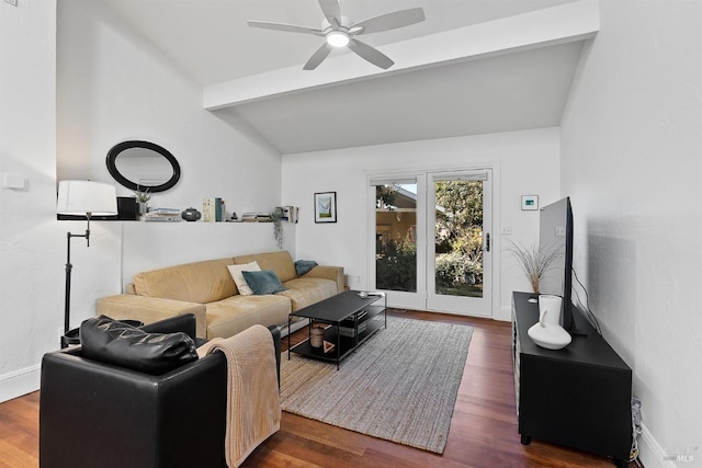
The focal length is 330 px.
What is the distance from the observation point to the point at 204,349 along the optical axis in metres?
1.59

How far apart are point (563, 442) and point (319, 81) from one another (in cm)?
349

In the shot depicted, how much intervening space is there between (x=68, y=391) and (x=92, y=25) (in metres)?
3.18

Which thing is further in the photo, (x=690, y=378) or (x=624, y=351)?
(x=624, y=351)

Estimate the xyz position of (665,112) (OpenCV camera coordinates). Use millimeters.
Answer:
(1393, -540, 1447)

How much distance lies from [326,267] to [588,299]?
3255mm

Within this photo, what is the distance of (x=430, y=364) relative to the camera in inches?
112

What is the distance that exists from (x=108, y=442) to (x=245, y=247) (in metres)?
3.37

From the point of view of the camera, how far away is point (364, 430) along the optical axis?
6.33 ft

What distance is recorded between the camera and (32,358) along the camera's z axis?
2406mm

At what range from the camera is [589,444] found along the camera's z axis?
1639mm

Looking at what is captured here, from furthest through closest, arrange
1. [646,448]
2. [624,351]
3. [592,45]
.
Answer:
[592,45]
[624,351]
[646,448]

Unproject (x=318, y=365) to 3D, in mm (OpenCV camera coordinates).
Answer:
(-278, 1133, 2811)

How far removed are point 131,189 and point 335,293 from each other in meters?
2.70

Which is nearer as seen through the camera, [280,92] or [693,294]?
[693,294]

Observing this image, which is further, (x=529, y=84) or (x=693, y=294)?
(x=529, y=84)

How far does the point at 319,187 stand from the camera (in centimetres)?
538

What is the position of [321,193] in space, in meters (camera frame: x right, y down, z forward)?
(-0.48, -0.67, 5.36)

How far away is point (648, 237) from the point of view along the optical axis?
1594 mm

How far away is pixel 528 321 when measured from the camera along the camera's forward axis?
7.70ft

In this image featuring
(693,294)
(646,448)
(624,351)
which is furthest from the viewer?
(624,351)

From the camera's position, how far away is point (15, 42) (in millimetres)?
2270

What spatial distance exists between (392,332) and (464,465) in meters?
2.05
